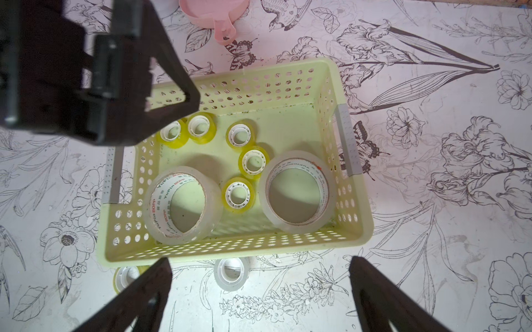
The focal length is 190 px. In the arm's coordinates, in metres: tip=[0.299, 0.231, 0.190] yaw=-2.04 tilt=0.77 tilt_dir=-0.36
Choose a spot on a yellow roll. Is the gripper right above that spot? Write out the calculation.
Yellow roll: at (237, 182)
Going straight down, the gripper lands at: (272, 247)
Gap right in the image ≈ -0.054 m
Gap up in the image ≈ 0.076 m
Image right, in the arm's axes = (cos(yaw), sin(yaw)) = (cos(-2.04), sin(-2.04)) = (-0.452, -0.892)
Image up, in the arm's axes = (-sin(yaw), cos(yaw)) = (0.892, -0.452)
Move = gap right · image right + gap up · image up = -0.054 · (-0.452, -0.892) + 0.076 · (0.892, -0.452) = (0.092, 0.014) m
New position = tip + move = (0.299, 0.231) + (0.092, 0.014) = (0.391, 0.245) m
Distance to move = √(0.092² + 0.014²) = 0.093 m
Lined up (within 0.02 m)? 0.093 ≥ 0.02, so no
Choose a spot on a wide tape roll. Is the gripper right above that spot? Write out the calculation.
Wide tape roll: at (302, 160)
Going straight down, the gripper lands at: (272, 247)
Gap right in the image ≈ 0.039 m
Gap up in the image ≈ 0.098 m
Image right, in the arm's axes = (cos(yaw), sin(yaw)) = (cos(-2.04), sin(-2.04)) = (-0.452, -0.892)
Image up, in the arm's axes = (-sin(yaw), cos(yaw)) = (0.892, -0.452)
Move = gap right · image right + gap up · image up = 0.039 · (-0.452, -0.892) + 0.098 · (0.892, -0.452) = (0.070, -0.079) m
New position = tip + move = (0.299, 0.231) + (0.070, -0.079) = (0.369, 0.152) m
Distance to move = √(0.070² + (-0.079)²) = 0.106 m
Lined up (within 0.02 m)? 0.106 ≥ 0.02, so no
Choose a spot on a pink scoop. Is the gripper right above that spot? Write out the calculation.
Pink scoop: at (211, 14)
Going straight down, the gripper lands at: (272, 247)
Gap right in the image ≈ -0.120 m
Gap up in the image ≈ 0.394 m
Image right, in the arm's axes = (cos(yaw), sin(yaw)) = (cos(-2.04), sin(-2.04)) = (-0.452, -0.892)
Image up, in the arm's axes = (-sin(yaw), cos(yaw)) = (0.892, -0.452)
Move = gap right · image right + gap up · image up = -0.120 · (-0.452, -0.892) + 0.394 · (0.892, -0.452) = (0.406, -0.071) m
New position = tip + move = (0.299, 0.231) + (0.406, -0.071) = (0.705, 0.160) m
Distance to move = √(0.406² + (-0.071)²) = 0.412 m
Lined up (within 0.02 m)? 0.412 ≥ 0.02, so no
